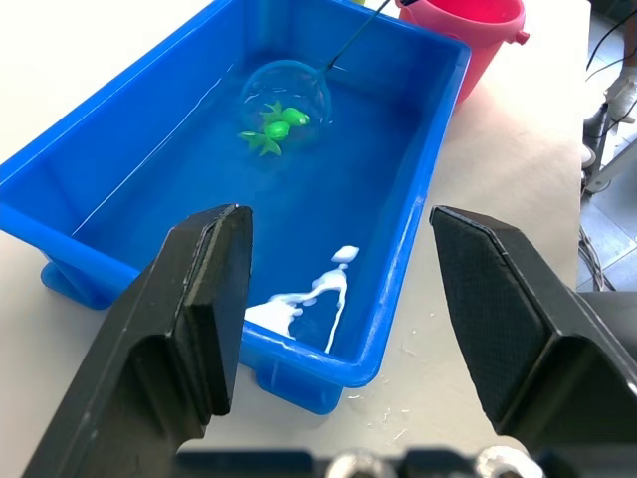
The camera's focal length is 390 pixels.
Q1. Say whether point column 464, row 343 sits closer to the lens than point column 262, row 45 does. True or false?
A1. True.

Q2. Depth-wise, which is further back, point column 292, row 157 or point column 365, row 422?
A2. Probably point column 292, row 157.

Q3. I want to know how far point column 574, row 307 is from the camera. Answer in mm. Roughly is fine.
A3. The depth is 58 millimetres.

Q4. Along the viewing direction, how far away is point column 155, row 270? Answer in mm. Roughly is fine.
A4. I'd say 62 millimetres.

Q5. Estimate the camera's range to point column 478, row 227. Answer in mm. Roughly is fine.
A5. The depth is 74 millimetres.

